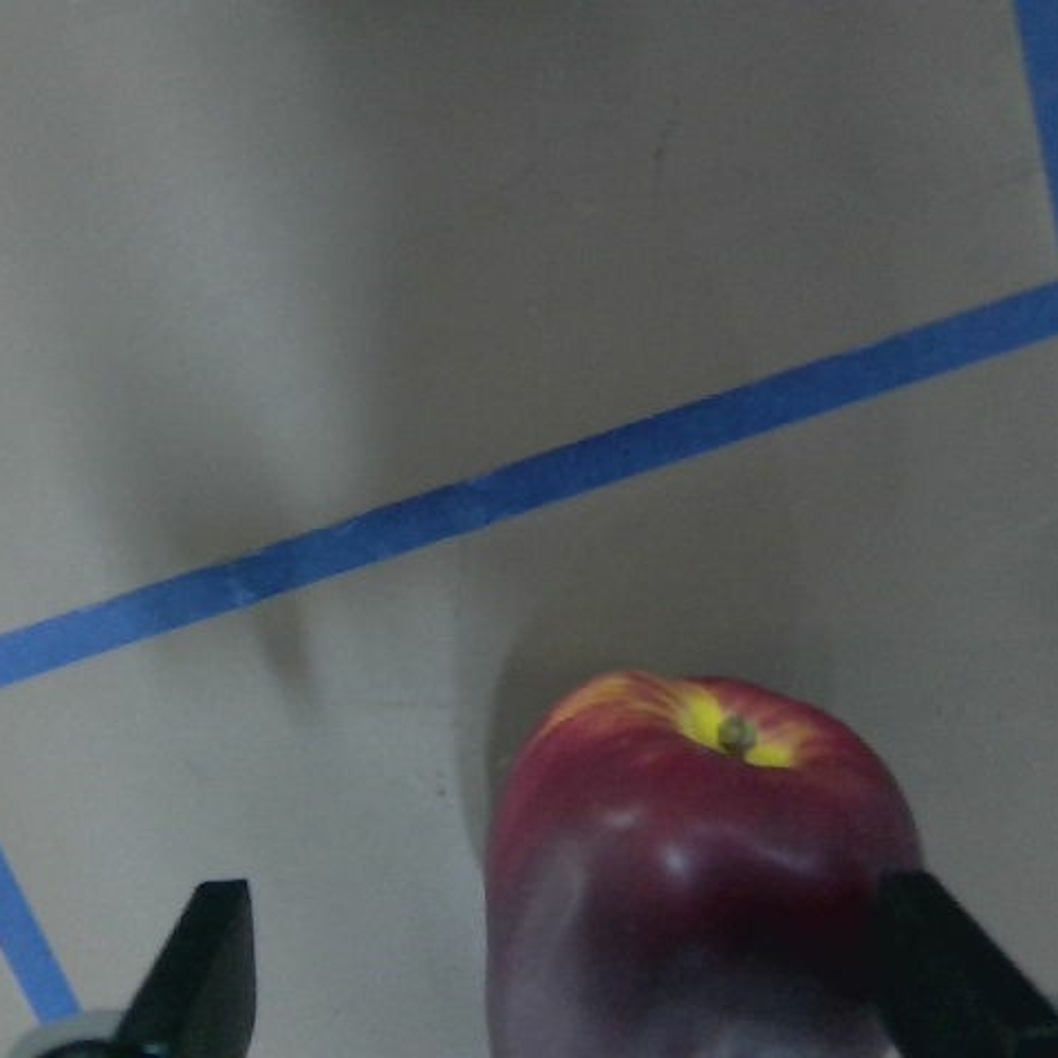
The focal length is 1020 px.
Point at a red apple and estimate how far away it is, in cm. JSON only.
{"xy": [699, 832], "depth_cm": 14.6}
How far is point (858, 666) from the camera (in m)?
0.203
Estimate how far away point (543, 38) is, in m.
0.172
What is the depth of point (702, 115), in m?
0.176
